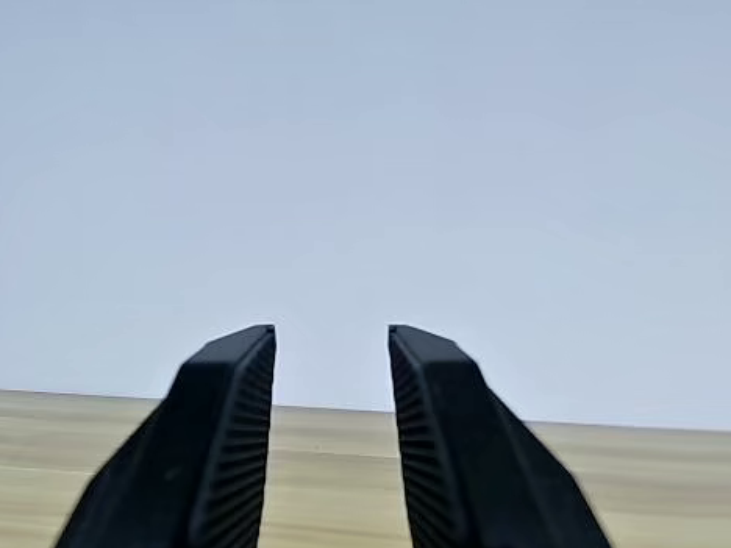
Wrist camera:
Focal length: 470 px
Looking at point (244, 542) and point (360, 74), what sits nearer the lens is point (244, 542).
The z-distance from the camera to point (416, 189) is 64.4 cm.
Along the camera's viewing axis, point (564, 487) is 6.3 cm out.
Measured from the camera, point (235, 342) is 8.2 cm away.
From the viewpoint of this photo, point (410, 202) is 64.7 cm away.
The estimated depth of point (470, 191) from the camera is 64.0 cm.
